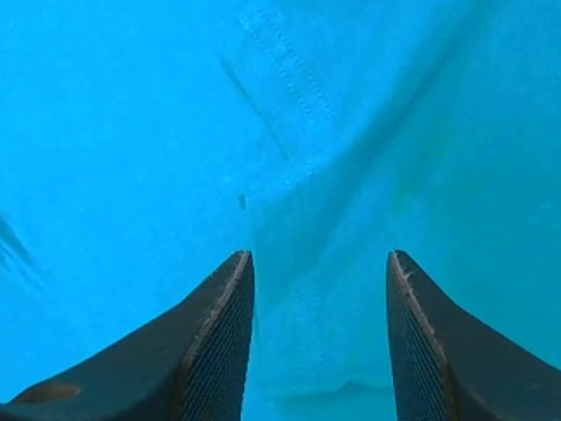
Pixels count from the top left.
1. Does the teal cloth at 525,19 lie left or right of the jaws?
Right
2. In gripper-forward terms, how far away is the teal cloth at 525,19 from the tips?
3.6in
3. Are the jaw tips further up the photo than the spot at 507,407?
Yes
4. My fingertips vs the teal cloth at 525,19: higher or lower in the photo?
Lower
